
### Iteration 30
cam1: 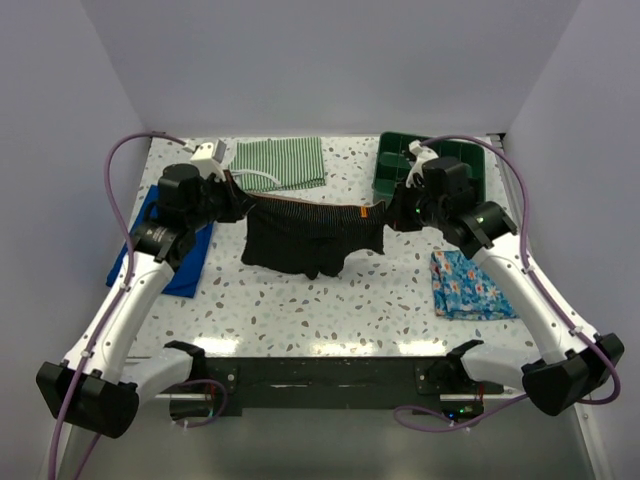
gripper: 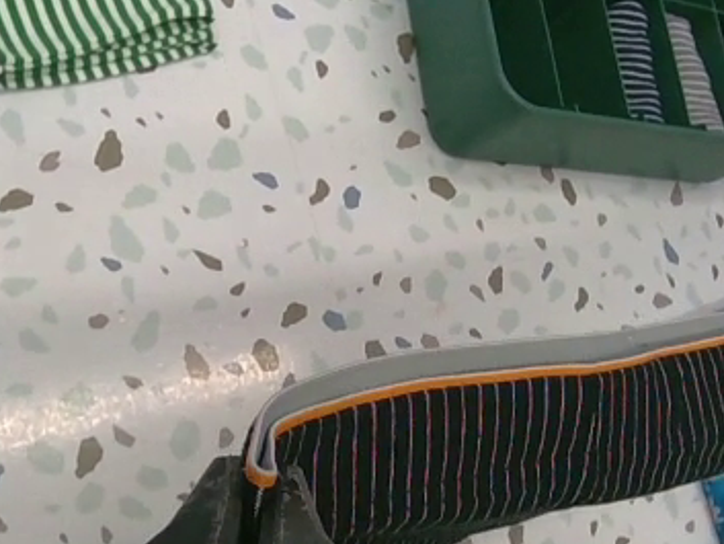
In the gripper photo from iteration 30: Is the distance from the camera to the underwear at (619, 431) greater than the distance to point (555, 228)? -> no
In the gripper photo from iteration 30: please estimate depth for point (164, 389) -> I'd estimate 40.4 centimetres.

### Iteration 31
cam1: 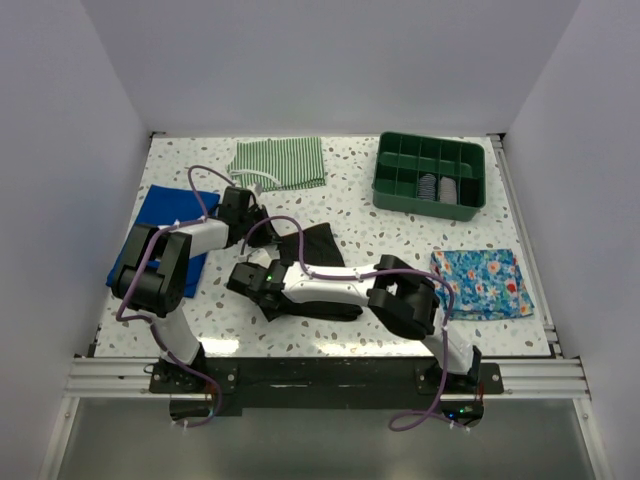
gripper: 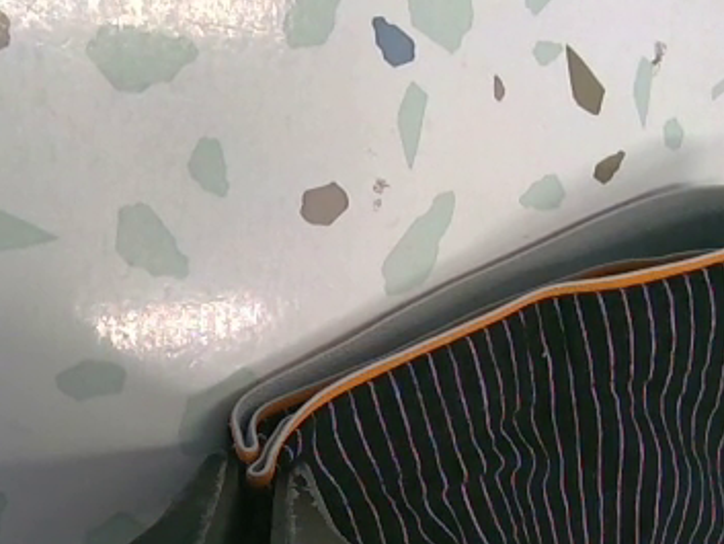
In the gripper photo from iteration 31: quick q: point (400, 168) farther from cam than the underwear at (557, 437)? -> no
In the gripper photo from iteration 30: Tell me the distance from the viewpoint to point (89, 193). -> Maybe 41.6 centimetres.

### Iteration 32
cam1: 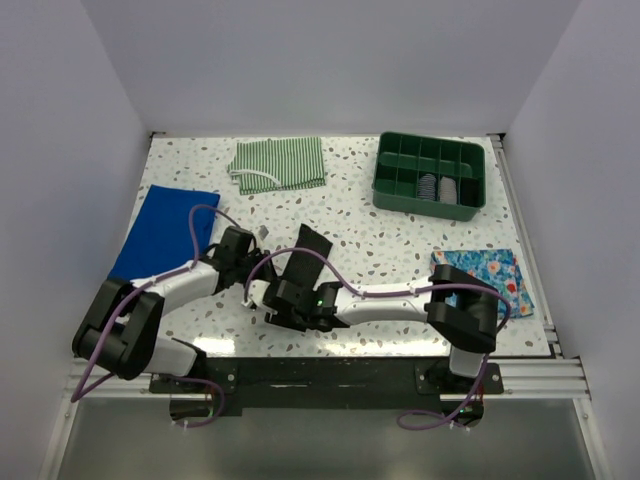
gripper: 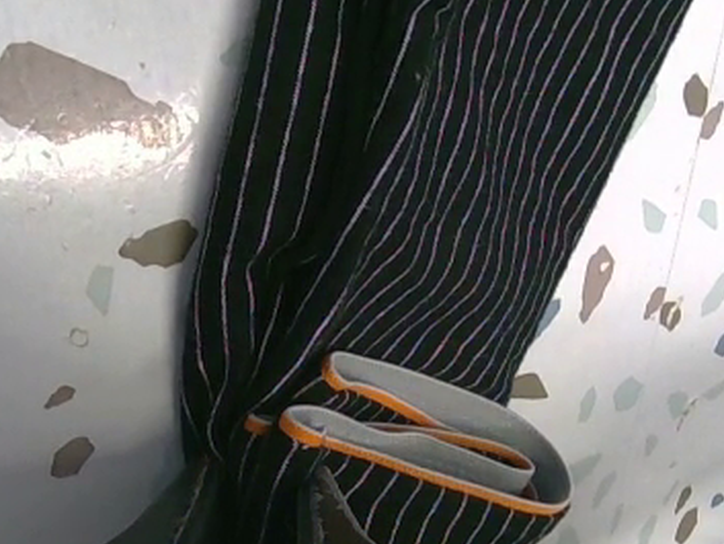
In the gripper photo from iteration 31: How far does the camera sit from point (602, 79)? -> That's 18.6 centimetres.
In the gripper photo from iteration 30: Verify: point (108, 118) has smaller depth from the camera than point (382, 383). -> no
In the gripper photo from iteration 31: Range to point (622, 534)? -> About 20.8 centimetres from the camera.
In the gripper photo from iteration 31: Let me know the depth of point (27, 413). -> The camera is 12.3 centimetres from point (27, 413).
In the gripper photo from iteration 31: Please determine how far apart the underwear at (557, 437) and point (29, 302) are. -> Around 12.2 centimetres, point to point.
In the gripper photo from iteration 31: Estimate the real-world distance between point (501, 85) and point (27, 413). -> My estimate is 11.1 centimetres.
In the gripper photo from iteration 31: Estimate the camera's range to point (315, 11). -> Its depth is about 14.0 centimetres.
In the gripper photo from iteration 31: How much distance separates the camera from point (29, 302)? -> It's about 12.0 centimetres away.
